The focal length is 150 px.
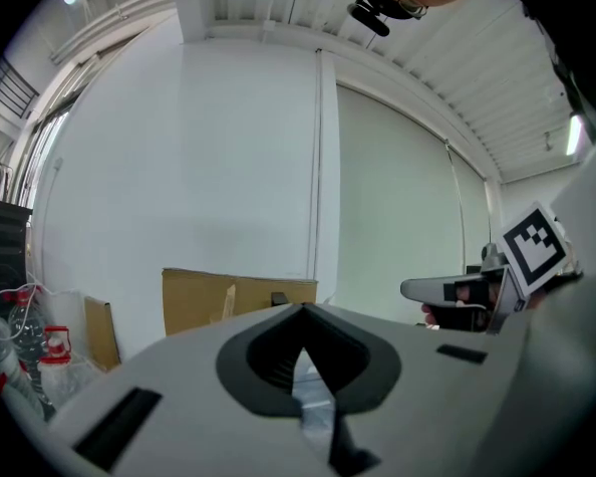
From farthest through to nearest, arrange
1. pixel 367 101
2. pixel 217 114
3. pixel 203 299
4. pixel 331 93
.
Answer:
pixel 367 101, pixel 331 93, pixel 217 114, pixel 203 299

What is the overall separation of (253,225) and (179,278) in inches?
13.83

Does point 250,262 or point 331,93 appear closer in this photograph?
point 250,262

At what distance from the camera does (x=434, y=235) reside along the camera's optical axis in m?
1.035

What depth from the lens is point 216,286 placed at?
0.497 meters

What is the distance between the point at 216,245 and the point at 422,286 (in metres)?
0.608

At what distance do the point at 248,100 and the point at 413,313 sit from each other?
1761 millimetres

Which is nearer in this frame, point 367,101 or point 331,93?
point 331,93

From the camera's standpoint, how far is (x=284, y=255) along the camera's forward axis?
23.24 inches

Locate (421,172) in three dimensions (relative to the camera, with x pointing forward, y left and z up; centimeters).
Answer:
(105.1, -111.1, 58.8)

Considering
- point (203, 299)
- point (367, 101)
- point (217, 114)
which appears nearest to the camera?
point (203, 299)

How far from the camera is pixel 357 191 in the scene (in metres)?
0.866

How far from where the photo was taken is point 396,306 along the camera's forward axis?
2.914ft

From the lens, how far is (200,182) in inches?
20.97

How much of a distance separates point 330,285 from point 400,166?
109.8cm

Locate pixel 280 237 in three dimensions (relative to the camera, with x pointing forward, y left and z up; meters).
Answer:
(0.593, 0.069, 0.004)

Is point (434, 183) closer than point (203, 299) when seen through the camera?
No

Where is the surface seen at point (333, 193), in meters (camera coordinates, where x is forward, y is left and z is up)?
(0.628, -0.155, 0.196)

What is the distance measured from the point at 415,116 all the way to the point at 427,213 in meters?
1.082

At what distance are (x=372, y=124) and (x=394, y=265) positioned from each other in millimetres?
1112

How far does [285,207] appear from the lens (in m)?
0.605

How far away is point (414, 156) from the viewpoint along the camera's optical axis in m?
1.048

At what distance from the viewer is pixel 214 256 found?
53.3 cm
